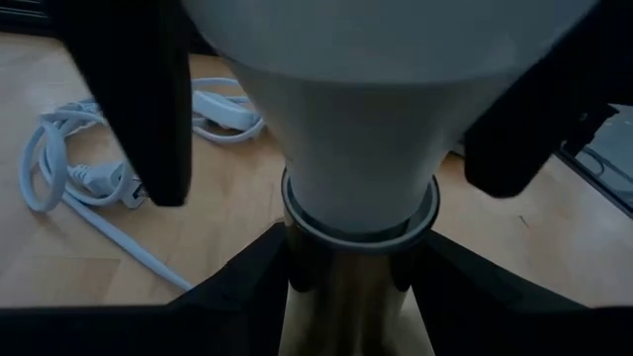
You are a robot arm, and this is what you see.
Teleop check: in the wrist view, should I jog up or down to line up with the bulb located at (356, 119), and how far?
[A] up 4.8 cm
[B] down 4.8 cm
[A]

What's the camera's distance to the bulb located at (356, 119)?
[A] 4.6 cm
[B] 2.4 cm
[A]

